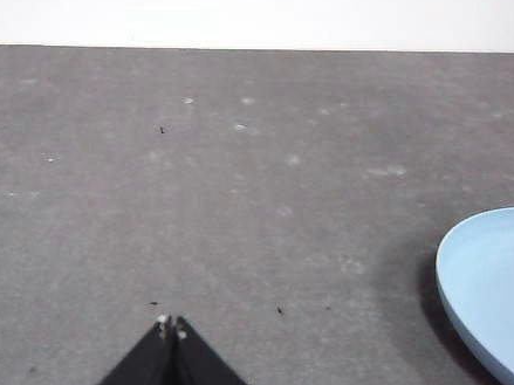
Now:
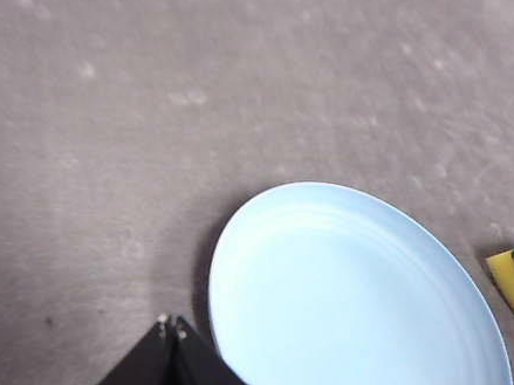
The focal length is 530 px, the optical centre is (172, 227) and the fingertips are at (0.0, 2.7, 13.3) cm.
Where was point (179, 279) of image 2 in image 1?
[405, 291]
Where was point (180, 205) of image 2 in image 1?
[395, 240]
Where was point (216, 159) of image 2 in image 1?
[425, 209]
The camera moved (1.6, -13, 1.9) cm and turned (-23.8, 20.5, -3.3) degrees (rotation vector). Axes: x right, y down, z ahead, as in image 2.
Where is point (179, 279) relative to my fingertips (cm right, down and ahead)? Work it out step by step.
Same point in image 1: (405, 291)
Lens distortion: small
Without the rotation = (405, 291) rotated by (23.8, -20.5, 3.3) degrees = (206, 75)
Parallax in y = 75 − 279 = -204 px
Pixels from centre = 75 − 227 = -152 px
Depth = (focal length × move down − pixels from centre × move ahead) / parallax = (530 × (-13) − (-152) × 1.9) / (-204) = (-6890 − (-288.8)) / (-204) = -6601.2 / (-204) = 32.4 cm
Right of the camera = (x − centre x) × depth / focal length = (179 − 172) × 32.4 / 530 = 0.4 cm
Down from the camera = (y − centre y) × depth / focal length = (279 − 227) × 32.4 / 530 = 3.2 cm
From the fingertips = (right, down, depth) − fingertips = (0.4, 3.2, 32.4) − (0.0, 2.7, 13.3) = (0.4, 0.5, 19.1) cm
Would closing now pinch that exact spot? no
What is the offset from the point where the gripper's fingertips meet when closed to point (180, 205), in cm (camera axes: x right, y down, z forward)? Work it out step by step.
Same point in image 1: (395, 240)
Lens distortion: small
Without the rotation = (395, 240) rotated by (23.8, -20.5, 3.3) degrees = (205, 23)
Parallax in y = 23 − 205 = -182 px
Pixels from centre = 23 − 227 = -204 px
Depth = (focal length × move down − pixels from centre × move ahead) / parallax = (530 × (-13) − (-204) × 1.9) / (-182) = (-6890 − (-387.6)) / (-182) = -6502.4 / (-182) = 35.7 cm
Right of the camera = (x − centre x) × depth / focal length = (180 − 172) × 35.7 / 530 = 0.5 cm
Down from the camera = (y − centre y) × depth / focal length = (205 − 227) × 35.7 / 530 = -1.5 cm
From the fingertips = (right, down, depth) − fingertips = (0.5, -1.5, 35.7) − (0.0, 2.7, 13.3) = (0.5, -4.2, 22.4) cm
Would closing now pinch that exact spot? no
